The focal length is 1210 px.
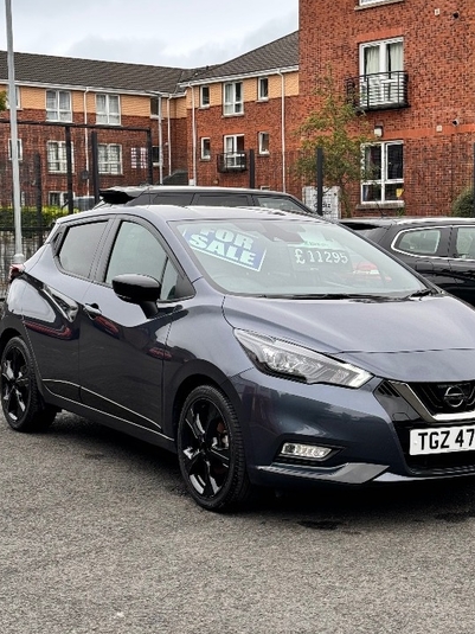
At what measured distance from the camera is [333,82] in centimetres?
3818

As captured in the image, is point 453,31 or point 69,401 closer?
point 69,401

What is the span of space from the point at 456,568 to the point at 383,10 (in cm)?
3363

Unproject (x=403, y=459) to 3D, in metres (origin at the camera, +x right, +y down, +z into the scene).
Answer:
(0.77, 0.66, 5.56)

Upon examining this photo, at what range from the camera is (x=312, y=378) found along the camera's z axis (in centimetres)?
564

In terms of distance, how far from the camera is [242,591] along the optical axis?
4699 millimetres

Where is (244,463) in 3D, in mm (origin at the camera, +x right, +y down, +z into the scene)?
(34, 703, 5760)

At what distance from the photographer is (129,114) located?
237 feet

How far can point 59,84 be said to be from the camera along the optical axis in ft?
231

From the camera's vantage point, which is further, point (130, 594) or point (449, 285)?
point (449, 285)

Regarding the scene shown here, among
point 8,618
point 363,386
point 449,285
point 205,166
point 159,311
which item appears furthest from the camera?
point 205,166

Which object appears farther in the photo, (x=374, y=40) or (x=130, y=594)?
(x=374, y=40)

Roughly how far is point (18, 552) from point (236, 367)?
134cm

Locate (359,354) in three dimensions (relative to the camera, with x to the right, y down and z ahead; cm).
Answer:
(58, 18, 569)

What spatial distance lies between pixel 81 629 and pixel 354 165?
1298 inches

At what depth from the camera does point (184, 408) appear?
6183mm

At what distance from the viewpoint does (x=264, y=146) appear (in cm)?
5806

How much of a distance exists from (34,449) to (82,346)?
0.88m

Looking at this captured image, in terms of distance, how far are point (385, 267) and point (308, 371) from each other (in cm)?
164

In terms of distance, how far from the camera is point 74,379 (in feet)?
24.4

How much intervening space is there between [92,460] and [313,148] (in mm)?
29246

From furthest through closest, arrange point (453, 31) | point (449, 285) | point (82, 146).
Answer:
point (453, 31) > point (82, 146) > point (449, 285)

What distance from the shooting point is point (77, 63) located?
242 ft
